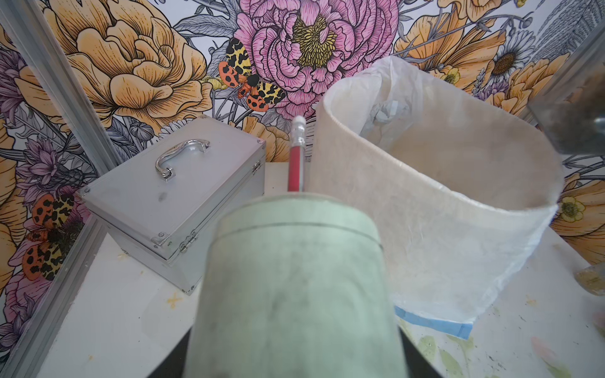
How far does the spot at x=500, y=181 lie from the point of view of this shot?
A. 11.4 inches B. 22.8 inches
A.
Can you tell how far the spot at x=153, y=278 is from the camera?
A. 32.3 inches B. 7.0 inches C. 15.0 inches D. 69.6 inches
C.
What distance is the spot at x=460, y=314 from the camera at?
A. 5.6 inches B. 10.1 inches
B.
Between the spot at x=233, y=146 and the spot at x=255, y=96, what's closest to the camera?
A. the spot at x=233, y=146 B. the spot at x=255, y=96
A.
Looking at this photo, what's the depth of the spot at x=318, y=83?
A. 11.6 inches B. 33.9 inches C. 19.8 inches
C.
Is the separation between the spot at x=486, y=353 and the camera under 8 inches?
A. Yes B. No
B.
what's the real distance the spot at x=255, y=96 to the spot at x=486, y=353
A. 13.9 inches B. 46.5 inches C. 7.6 inches D. 25.4 inches
D.
Estimate the true distance between the spot at x=233, y=146 and the spot at x=153, y=278.
A. 10.4 inches B. 16.8 inches C. 26.9 inches
A.
